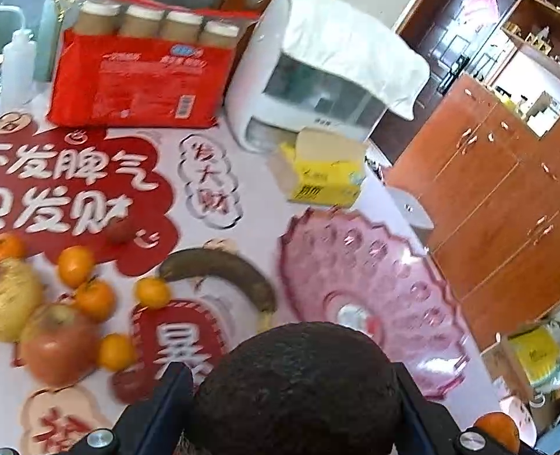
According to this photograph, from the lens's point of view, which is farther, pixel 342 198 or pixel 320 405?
pixel 342 198

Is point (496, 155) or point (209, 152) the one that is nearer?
point (209, 152)

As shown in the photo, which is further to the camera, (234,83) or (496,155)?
(496,155)

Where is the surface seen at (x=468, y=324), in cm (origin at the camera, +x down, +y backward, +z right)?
(50.9, -174.2, 105.2)

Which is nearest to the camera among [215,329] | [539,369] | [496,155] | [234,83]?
[215,329]

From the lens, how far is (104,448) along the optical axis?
0.061 m

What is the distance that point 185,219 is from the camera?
0.443m

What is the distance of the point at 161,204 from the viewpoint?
0.443 meters

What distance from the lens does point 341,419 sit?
0.075 metres

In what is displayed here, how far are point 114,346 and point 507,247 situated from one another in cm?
188.4

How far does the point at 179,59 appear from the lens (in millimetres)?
487

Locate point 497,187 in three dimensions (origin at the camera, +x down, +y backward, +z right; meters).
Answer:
(-0.255, -1.689, 1.174)

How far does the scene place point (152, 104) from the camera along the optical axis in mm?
517

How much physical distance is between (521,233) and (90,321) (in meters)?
1.892

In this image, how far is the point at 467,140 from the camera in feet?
6.168

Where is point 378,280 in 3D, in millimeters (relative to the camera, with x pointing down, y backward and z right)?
(73, -491, 139)

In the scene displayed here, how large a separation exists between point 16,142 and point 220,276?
365 millimetres

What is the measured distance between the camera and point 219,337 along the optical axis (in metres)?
0.343

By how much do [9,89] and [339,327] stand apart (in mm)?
629

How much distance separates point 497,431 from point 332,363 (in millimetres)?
194

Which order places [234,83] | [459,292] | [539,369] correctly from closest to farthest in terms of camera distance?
[234,83], [539,369], [459,292]

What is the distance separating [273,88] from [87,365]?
18.28 inches

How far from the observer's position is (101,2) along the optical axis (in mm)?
375
